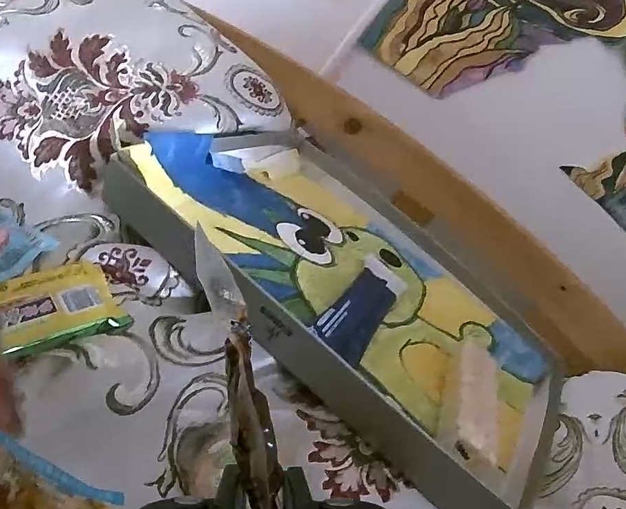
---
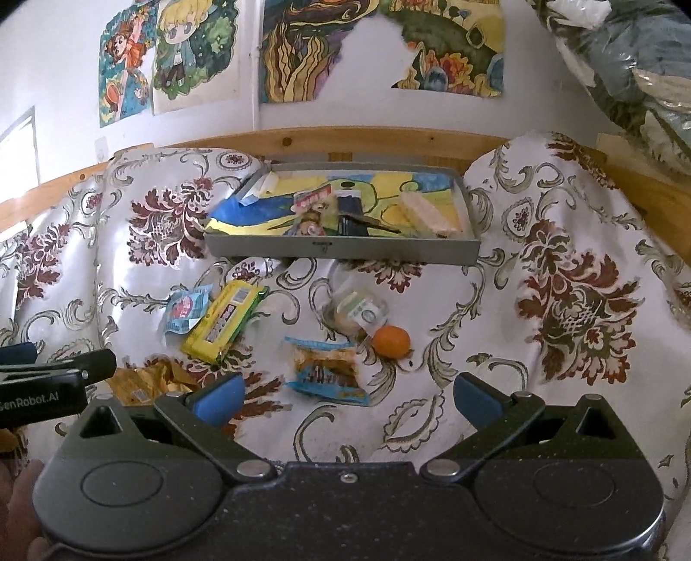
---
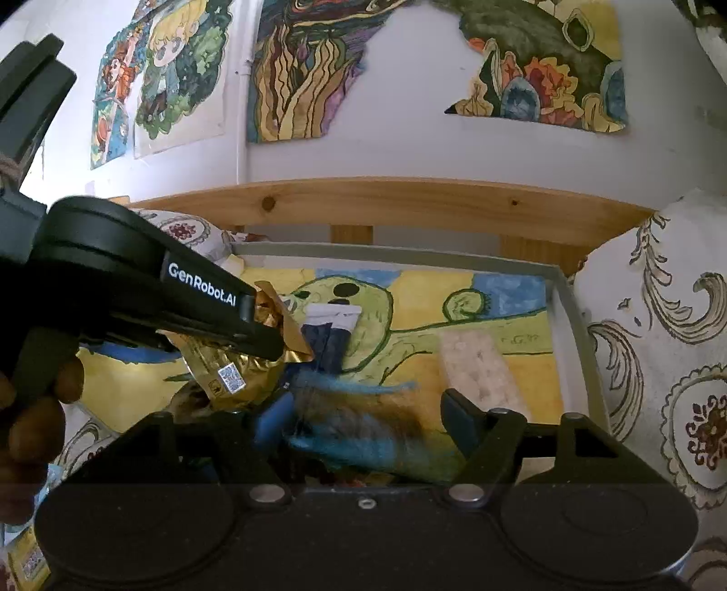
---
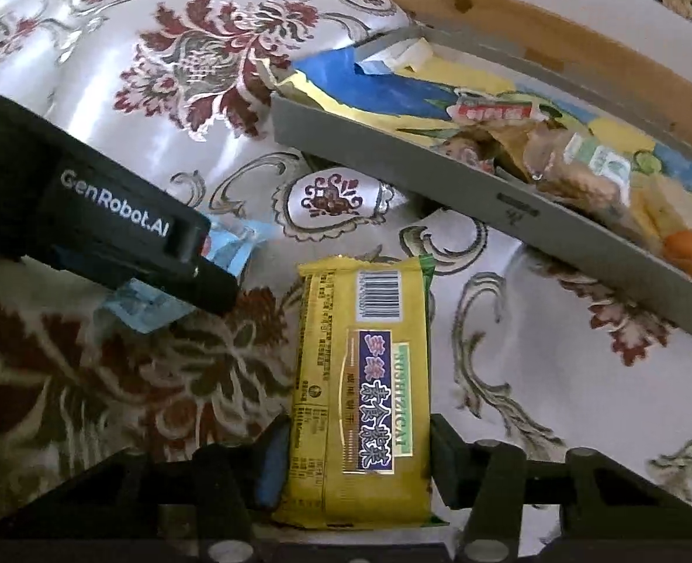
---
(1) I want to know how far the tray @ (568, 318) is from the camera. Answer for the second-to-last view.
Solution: That's 0.22 meters.
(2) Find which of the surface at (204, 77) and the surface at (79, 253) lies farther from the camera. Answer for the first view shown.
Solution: I'd go with the surface at (204, 77).
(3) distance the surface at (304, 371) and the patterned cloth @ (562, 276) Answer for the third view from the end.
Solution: About 0.26 meters.
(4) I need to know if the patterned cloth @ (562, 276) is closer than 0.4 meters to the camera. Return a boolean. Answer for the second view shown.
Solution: true
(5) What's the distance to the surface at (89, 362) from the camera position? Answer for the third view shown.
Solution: About 0.21 meters.
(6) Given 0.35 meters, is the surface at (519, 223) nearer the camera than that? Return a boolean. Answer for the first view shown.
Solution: false
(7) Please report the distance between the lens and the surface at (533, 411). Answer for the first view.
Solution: Roughly 0.39 meters from the viewpoint.
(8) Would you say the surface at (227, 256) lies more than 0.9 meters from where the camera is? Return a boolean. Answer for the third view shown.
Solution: false
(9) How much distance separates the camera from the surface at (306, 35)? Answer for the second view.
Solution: The depth is 0.52 meters.
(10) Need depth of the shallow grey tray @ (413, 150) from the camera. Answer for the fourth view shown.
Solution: I'd estimate 0.23 meters.
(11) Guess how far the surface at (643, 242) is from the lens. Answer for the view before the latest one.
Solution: The depth is 0.20 meters.
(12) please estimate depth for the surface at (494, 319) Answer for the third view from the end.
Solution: 0.30 meters from the camera.
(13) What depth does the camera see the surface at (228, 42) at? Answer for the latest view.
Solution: It's roughly 0.32 meters from the lens.
